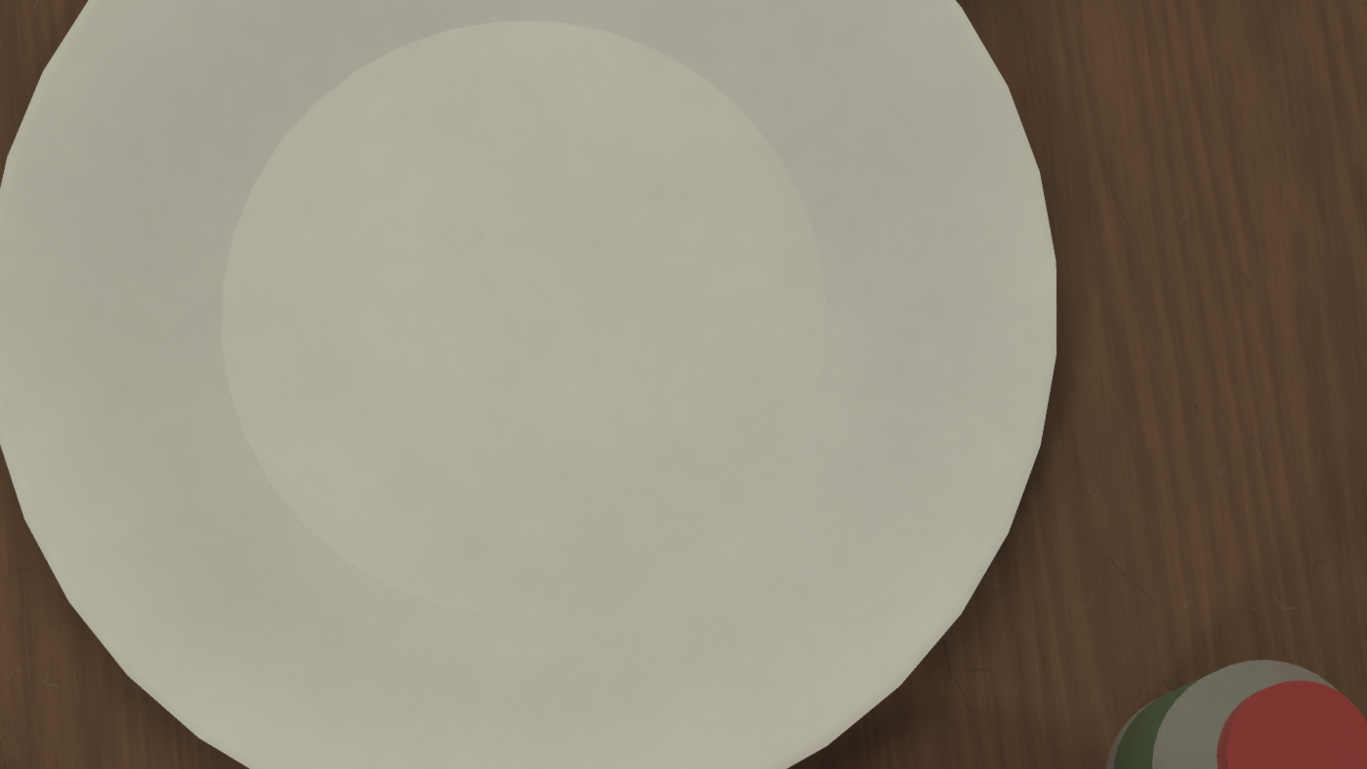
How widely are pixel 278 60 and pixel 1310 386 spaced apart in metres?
0.263

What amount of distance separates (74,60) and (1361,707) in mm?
345

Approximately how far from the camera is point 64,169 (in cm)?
86.3

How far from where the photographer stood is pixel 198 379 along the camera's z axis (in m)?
0.869

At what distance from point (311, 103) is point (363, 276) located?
0.045 meters

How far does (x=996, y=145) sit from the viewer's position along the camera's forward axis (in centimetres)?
86.4

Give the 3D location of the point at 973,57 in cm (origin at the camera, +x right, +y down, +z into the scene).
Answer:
(6.9, -7.8, 86.6)

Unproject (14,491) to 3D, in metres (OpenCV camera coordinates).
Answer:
(-0.161, 0.026, 0.871)

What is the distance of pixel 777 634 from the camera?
85.5cm

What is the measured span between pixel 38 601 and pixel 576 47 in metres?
0.187

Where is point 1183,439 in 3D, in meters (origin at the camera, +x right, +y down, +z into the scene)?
(0.121, 0.013, 0.876)

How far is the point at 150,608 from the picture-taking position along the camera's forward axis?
848 mm

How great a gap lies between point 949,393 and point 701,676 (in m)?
0.090

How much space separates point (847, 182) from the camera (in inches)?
34.53

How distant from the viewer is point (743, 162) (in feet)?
2.891

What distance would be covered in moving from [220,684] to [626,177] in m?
0.157

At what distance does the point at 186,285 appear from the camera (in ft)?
2.861

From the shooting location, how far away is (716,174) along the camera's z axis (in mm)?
881
